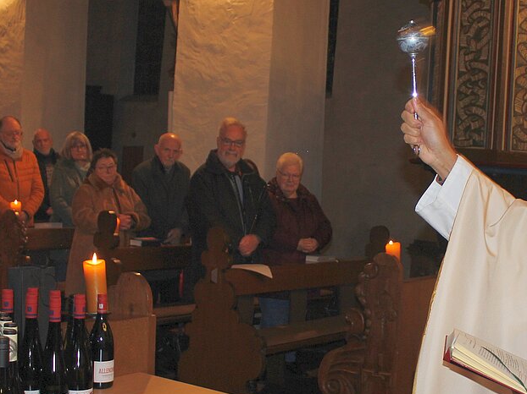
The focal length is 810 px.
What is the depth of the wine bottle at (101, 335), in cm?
263.9
